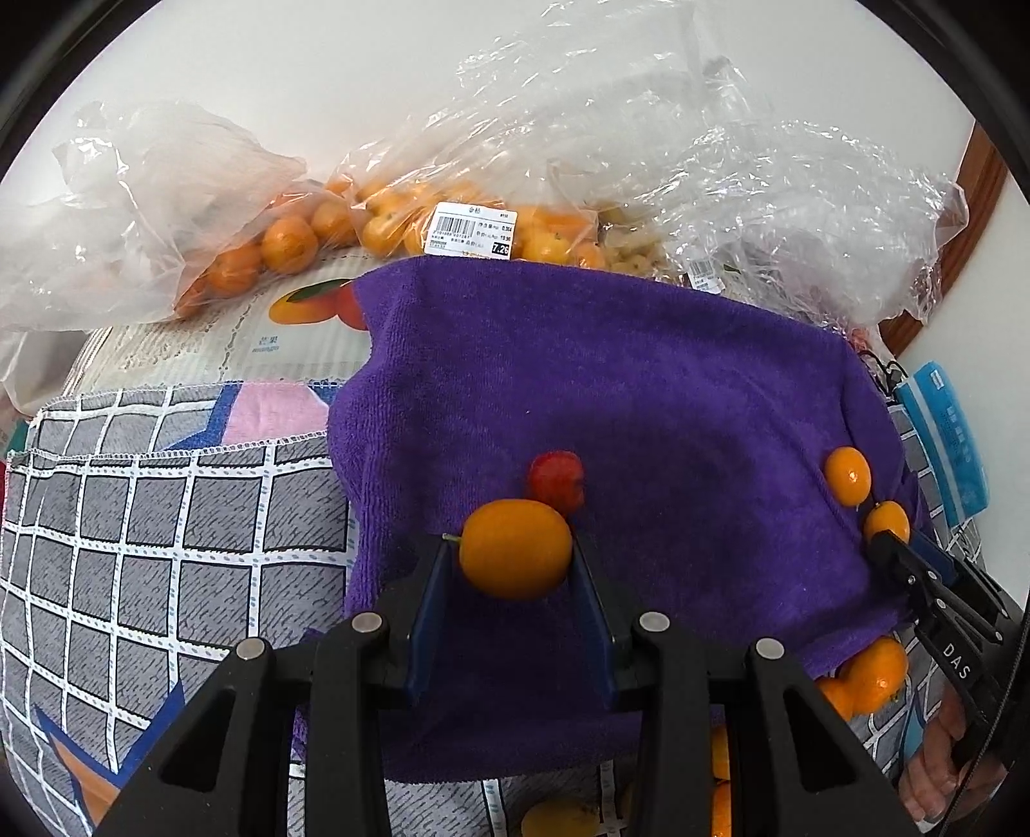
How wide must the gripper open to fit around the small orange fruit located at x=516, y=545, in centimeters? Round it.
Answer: 3 cm
